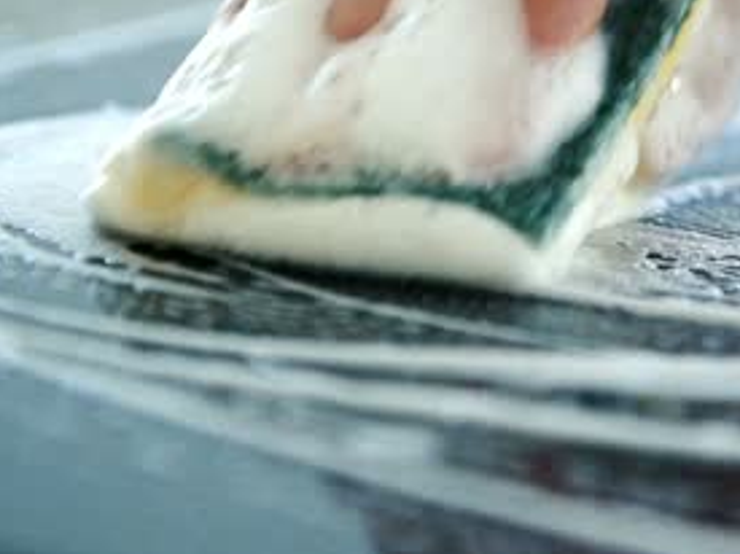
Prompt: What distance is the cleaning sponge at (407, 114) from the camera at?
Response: about 56.9 cm

